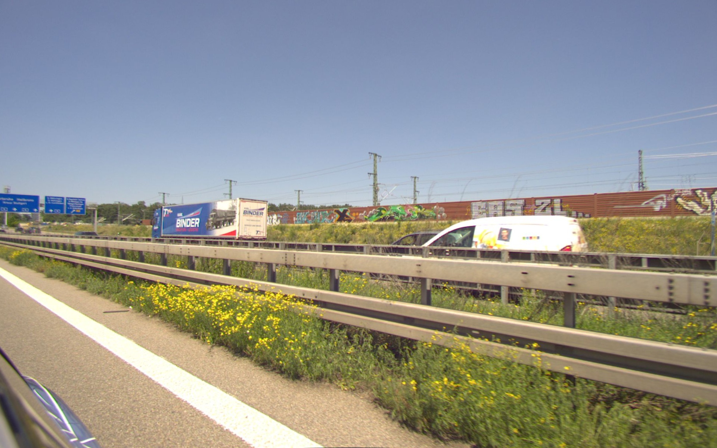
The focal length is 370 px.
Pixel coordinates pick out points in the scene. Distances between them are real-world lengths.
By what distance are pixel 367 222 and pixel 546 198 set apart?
21.3 meters

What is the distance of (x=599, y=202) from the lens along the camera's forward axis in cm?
3143

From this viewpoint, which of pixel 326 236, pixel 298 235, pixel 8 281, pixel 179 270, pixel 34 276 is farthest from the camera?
pixel 298 235

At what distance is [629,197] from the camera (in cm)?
3008

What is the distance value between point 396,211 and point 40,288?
125 ft

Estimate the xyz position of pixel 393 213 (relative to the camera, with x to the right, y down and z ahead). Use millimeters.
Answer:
(4951, -1118, 45482)

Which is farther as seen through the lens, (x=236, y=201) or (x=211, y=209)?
(x=211, y=209)

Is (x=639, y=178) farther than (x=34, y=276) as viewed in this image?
Yes

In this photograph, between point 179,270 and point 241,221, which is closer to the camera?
point 179,270

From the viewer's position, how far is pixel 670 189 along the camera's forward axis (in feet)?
93.0

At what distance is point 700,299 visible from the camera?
7.75 ft

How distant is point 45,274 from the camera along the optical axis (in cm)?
1152

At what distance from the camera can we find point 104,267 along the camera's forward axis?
9526 millimetres

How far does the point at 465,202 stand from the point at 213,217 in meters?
25.0

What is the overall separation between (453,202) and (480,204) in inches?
117

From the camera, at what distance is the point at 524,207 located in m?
35.4

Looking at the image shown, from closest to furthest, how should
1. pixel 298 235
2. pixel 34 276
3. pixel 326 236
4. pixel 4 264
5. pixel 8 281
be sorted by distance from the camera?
pixel 8 281 → pixel 34 276 → pixel 4 264 → pixel 326 236 → pixel 298 235

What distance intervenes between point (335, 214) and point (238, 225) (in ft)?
83.8

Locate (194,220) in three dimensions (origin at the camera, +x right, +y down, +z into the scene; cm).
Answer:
(-1355, -15, 3178)

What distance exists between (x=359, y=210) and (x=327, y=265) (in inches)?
1215

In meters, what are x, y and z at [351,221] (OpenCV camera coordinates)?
(-0.25, -0.14, 49.85)

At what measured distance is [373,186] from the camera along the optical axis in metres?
59.4

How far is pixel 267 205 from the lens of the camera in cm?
2666
